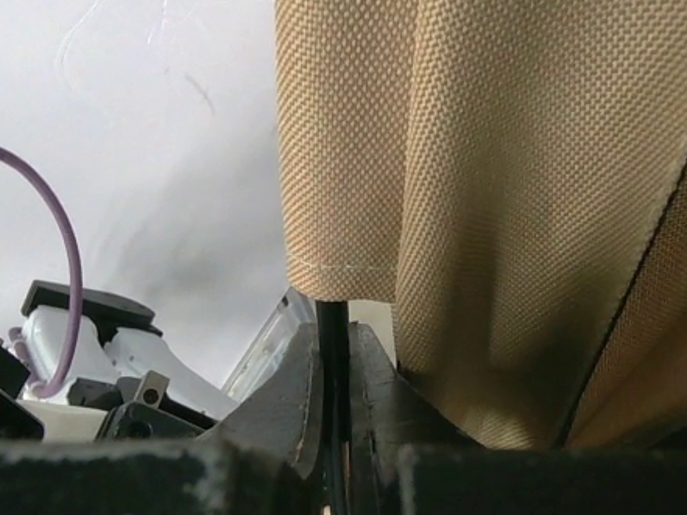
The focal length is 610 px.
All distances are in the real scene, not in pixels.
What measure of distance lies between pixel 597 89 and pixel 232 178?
1.928ft

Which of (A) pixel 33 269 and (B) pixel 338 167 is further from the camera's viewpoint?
(A) pixel 33 269

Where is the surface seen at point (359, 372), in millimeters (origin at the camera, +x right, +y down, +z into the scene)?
(3, 20, 107)

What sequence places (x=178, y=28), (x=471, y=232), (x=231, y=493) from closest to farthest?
(x=231, y=493), (x=471, y=232), (x=178, y=28)

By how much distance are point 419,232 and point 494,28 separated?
35 millimetres

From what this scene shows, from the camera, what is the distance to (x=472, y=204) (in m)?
0.107

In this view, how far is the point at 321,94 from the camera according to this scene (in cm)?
9.6

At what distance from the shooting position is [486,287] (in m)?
0.120

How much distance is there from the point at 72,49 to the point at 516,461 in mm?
602

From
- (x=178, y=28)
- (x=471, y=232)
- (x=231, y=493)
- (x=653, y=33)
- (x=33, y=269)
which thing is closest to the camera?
(x=231, y=493)

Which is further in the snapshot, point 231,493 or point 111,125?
point 111,125

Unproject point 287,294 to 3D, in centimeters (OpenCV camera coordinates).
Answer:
(-6.9, 4.6, 75.7)

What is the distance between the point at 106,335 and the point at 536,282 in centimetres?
50.2

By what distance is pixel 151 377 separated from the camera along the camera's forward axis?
258 millimetres

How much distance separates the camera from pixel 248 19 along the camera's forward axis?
1.873 feet

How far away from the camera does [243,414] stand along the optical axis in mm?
90

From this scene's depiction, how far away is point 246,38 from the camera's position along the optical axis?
58.1 cm

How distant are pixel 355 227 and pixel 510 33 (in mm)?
40

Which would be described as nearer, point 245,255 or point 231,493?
point 231,493

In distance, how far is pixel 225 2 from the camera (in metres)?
0.558

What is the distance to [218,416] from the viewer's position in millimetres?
458

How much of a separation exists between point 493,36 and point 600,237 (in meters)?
0.041

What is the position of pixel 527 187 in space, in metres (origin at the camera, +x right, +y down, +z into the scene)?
(0.033, -0.012, 0.108)
